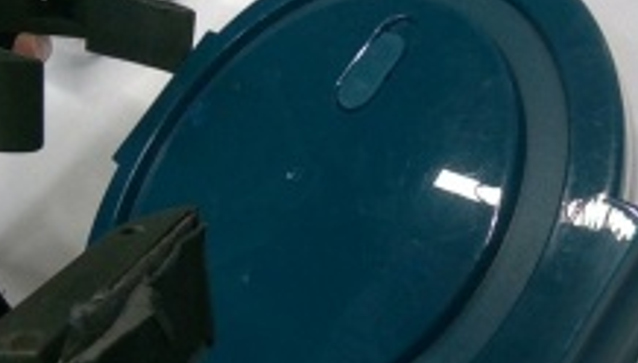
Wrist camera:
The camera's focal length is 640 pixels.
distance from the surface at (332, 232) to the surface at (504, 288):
4.2 centimetres
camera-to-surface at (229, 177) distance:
16.5 centimetres
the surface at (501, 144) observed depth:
11.9 centimetres
